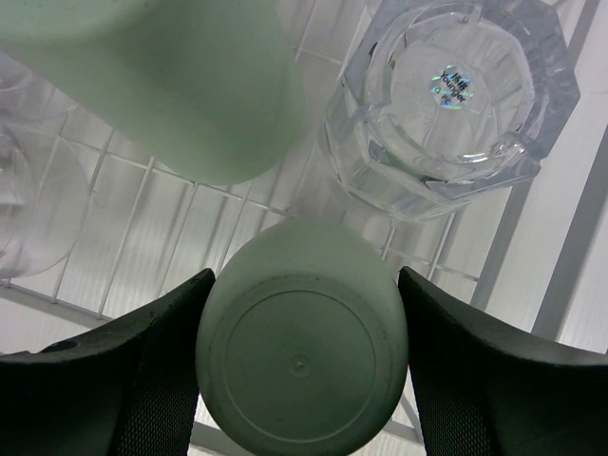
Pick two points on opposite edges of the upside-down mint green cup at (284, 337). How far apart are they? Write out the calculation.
Physical span ~ 5.4 cm
Opposite edges: (197, 337), (407, 337)
Span in the image = 407 - 197 = 210 px
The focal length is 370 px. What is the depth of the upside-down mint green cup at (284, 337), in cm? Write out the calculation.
Distance from the camera = focal length * physical span / span in the image = 370 * 5.4 / 210 = 9.5 cm
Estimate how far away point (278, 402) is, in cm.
9.2
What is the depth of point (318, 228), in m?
0.113
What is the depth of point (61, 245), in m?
0.244
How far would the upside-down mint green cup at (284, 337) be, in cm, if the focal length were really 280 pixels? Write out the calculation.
Distance from the camera = focal length * physical span / span in the image = 280 * 5.4 / 210 = 7.2 cm
